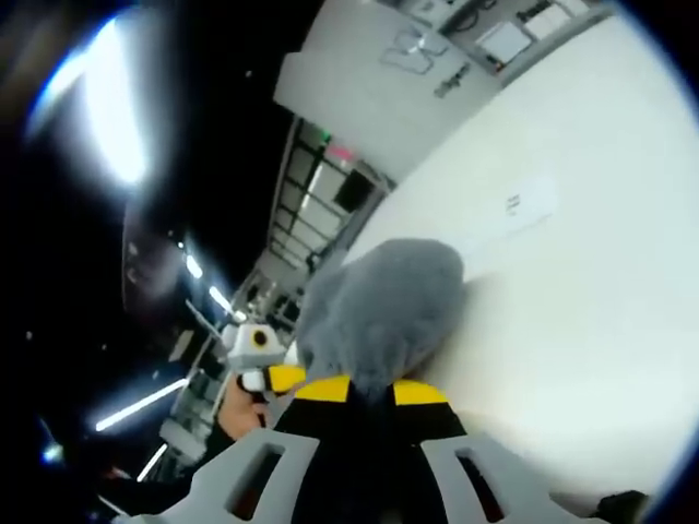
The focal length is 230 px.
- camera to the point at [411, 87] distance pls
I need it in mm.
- 1705 mm
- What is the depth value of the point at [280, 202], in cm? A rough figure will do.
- 472 cm
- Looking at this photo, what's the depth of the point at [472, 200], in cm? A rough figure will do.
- 25 cm
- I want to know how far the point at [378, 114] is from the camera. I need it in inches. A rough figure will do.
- 80 in
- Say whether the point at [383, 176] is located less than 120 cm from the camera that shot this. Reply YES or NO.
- NO
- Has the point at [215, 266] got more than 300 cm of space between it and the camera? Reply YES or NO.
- YES
